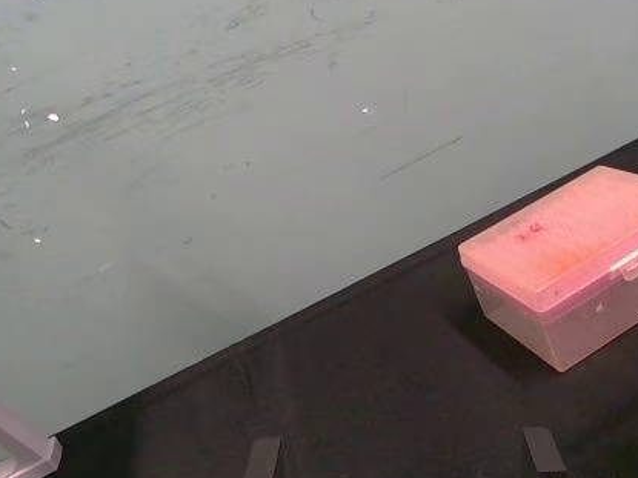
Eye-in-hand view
Tell me how far into the scene the point at (411, 260) sits, measured from the camera.
around 44.3 centimetres
what is distance of the point at (163, 239) to the camera
around 67.4 centimetres
distance camera the point at (152, 128)
around 62.3 centimetres
What's the length of the vector from the point at (271, 348) to the point at (62, 417)?
around 41.7 centimetres
is the point at (468, 444) closer than 13 centimetres to the camera
no
Is the point at (617, 51) further away from the camera than the point at (271, 348)?
yes
Estimate depth: the point at (62, 417).
around 72.8 centimetres
